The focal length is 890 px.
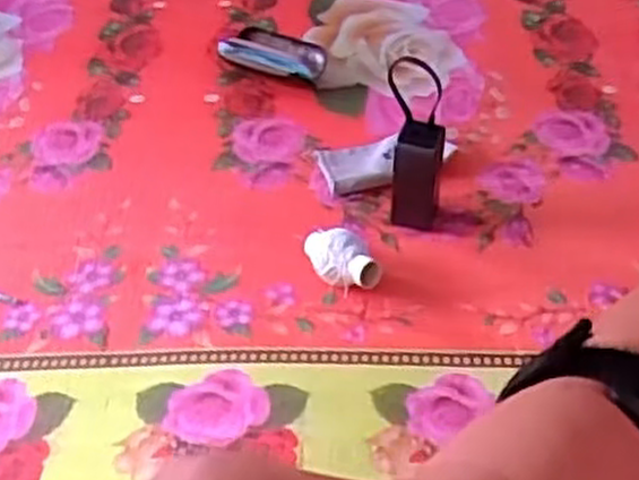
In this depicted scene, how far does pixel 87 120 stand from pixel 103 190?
14.9 cm

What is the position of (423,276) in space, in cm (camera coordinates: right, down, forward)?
(11.7, 4.0, 102.2)

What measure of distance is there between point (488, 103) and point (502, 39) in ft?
0.57

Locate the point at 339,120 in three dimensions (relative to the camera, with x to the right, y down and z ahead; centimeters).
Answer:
(2.8, -16.5, 121.9)

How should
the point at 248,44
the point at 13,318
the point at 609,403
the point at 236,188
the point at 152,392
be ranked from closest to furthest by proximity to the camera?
the point at 609,403, the point at 152,392, the point at 13,318, the point at 236,188, the point at 248,44

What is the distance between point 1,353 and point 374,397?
0.40 metres

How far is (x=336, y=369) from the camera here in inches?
35.87

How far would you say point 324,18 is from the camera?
1382 mm

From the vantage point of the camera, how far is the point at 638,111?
123.6 centimetres

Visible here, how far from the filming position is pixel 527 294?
992 mm

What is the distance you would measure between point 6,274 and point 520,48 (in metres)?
0.82

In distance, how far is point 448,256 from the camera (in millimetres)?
1037

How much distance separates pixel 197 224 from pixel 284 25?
468mm

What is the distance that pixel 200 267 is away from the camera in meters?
1.03

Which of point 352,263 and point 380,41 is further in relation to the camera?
point 380,41

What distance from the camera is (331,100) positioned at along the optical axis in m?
1.25

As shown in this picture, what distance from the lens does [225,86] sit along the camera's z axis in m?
1.27

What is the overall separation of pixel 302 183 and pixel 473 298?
270 millimetres

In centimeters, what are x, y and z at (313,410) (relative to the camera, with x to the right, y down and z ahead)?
(-0.6, 16.0, 86.2)

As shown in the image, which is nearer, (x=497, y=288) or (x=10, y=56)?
(x=497, y=288)

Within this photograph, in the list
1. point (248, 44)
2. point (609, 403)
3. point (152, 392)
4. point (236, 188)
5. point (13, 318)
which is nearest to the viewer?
point (609, 403)

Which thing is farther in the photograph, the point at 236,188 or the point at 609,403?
the point at 236,188

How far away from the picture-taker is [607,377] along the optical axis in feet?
0.93
